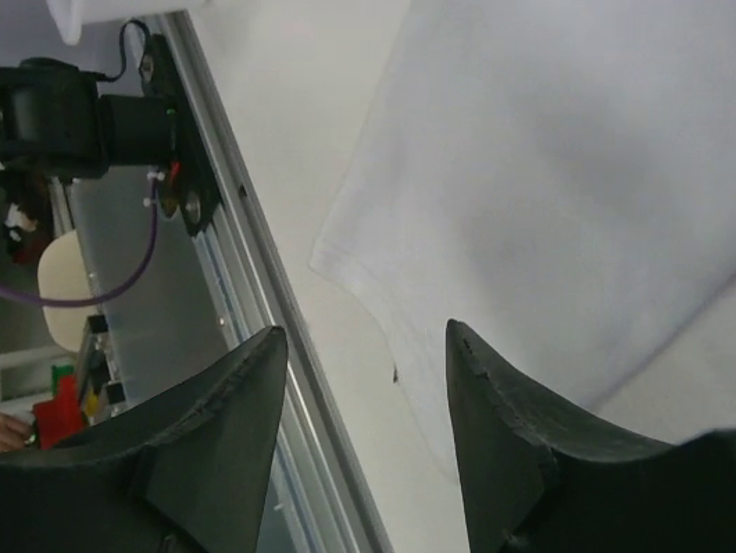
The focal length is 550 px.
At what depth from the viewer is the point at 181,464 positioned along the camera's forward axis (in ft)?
0.243

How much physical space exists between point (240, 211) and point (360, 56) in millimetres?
187

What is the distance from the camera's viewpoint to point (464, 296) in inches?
10.04

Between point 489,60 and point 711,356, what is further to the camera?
point 489,60

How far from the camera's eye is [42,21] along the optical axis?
0.692m

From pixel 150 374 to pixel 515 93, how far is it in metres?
0.622

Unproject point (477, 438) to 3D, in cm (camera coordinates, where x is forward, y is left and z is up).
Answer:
(9.8, -1.9, -2.9)

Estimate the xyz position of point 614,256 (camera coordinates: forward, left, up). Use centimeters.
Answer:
(19.3, -8.8, 0.7)

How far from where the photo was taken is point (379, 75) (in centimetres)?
28.3

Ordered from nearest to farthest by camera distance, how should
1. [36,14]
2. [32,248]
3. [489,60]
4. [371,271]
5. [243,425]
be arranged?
[243,425] < [489,60] < [371,271] < [36,14] < [32,248]

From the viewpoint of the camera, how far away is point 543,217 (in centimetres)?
21.5

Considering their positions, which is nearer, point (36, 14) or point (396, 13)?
point (396, 13)

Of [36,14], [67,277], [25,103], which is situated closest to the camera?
[25,103]

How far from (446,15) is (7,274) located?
7.477ft

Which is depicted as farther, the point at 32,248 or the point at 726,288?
the point at 32,248

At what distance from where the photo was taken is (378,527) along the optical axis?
0.339m

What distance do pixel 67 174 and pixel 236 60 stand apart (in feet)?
0.572

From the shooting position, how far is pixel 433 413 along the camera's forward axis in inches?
11.17

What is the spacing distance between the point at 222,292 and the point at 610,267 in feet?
1.160

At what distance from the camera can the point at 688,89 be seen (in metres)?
0.166

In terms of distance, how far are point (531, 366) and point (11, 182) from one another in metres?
2.403

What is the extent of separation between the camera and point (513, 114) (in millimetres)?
220

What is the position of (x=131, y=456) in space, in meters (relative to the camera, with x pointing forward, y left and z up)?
(0.065, 0.028, -0.021)
